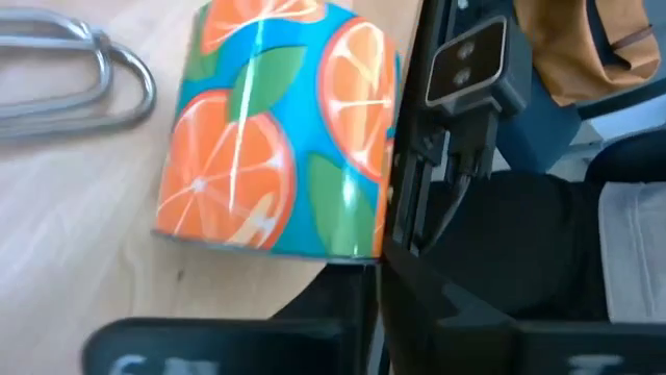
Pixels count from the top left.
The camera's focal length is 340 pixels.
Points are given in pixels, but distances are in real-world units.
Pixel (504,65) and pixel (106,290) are 7 in apart.
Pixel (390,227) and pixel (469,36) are 4 in apart.
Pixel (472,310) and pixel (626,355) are 1 in apart.
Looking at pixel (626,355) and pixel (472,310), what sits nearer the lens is pixel (626,355).
